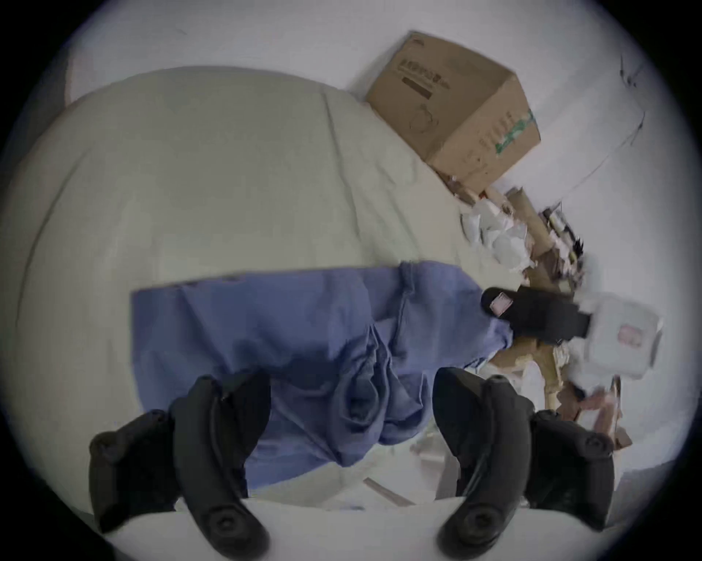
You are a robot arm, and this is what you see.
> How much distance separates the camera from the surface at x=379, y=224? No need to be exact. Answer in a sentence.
From the viewpoint of this photo, the surface at x=379, y=224 is 30 cm away.
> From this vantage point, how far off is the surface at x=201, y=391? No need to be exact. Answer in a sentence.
From where the picture was taken, the surface at x=201, y=391 is about 6 cm away.
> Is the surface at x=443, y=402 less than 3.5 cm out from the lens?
no
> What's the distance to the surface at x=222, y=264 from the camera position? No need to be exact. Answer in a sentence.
The camera is separated from the surface at x=222, y=264 by 17 cm.
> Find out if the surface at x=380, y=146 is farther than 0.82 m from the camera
no
